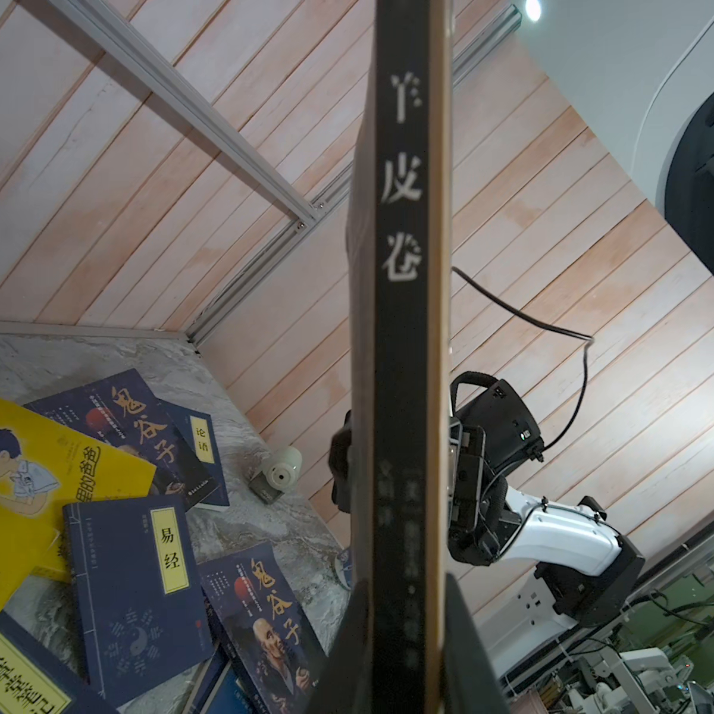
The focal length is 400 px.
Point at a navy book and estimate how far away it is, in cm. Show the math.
Position in the image: (147, 635)
Endpoints: (79, 607), (200, 589)
Span in the image = sqrt((200 - 79)^2 + (607 - 589)^2) = 122 px
Physical span: about 12.2 cm
Depth = focal length * physical span / span in the image = 400 * 12.2 / 122 = 40.0 cm
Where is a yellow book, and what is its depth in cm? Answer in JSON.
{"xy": [24, 462], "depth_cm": 40.2}
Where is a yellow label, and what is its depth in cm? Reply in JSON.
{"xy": [171, 554], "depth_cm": 47.0}
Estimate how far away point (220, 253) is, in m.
0.771
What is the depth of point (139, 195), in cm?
54.9
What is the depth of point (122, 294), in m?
0.663
